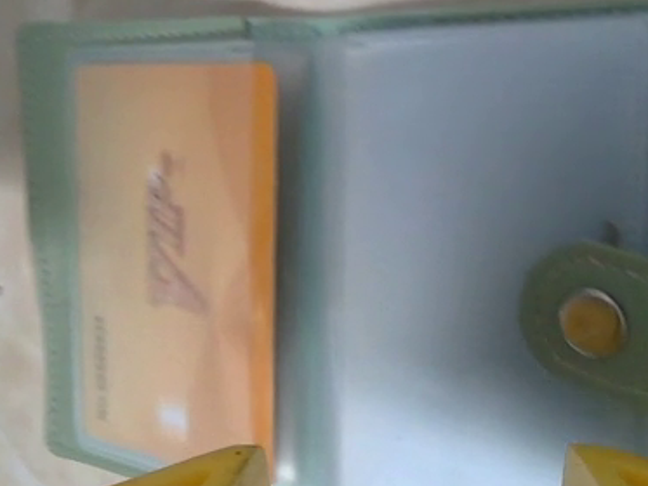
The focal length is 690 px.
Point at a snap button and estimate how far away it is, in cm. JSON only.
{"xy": [591, 318], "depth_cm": 10.4}
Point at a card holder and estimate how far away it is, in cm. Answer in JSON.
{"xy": [452, 205], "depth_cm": 11.5}
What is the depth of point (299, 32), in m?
0.139
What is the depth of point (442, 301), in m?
0.118
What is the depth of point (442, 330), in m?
0.119
